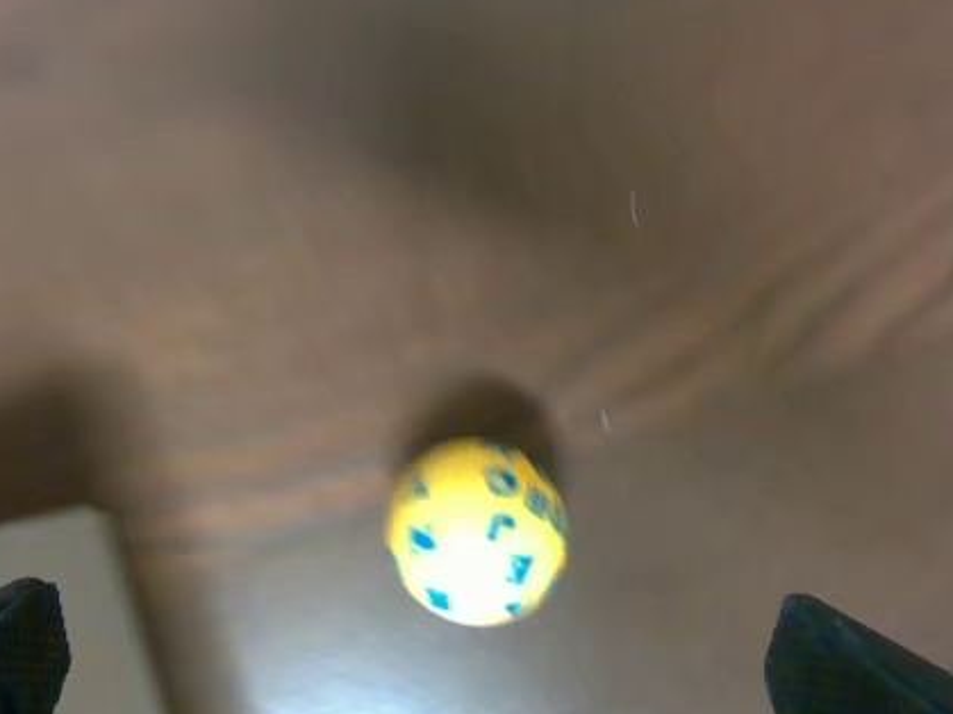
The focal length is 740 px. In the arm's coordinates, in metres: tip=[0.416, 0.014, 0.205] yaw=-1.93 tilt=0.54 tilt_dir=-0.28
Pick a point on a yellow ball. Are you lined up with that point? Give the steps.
Yellow ball: pixel (474, 521)
Where the gripper would land: (428, 533)
Offset right in the picture ≈ 0.016 m
Offset up in the picture ≈ 0.004 m
Picture right, in the arm's axes = (cos(yaw), sin(yaw)) = (cos(-1.93), sin(-1.93)) = (-0.352, -0.936)
Picture up, in the arm's axes = (-sin(yaw), cos(yaw)) = (0.936, -0.352)
Move = offset right × picture right + offset up × picture up = 0.016 × (-0.352, -0.936) + 0.004 × (0.936, -0.352) = (-0.002, -0.016) m
New position = tip + move = (0.416, 0.014) + (-0.002, -0.016) = (0.414, -0.002) m
Length of the move = √((-0.002)² + (-0.016)²) = 0.016 m
Lined up (within 0.02 m)? 0.016 < 0.02, so yes
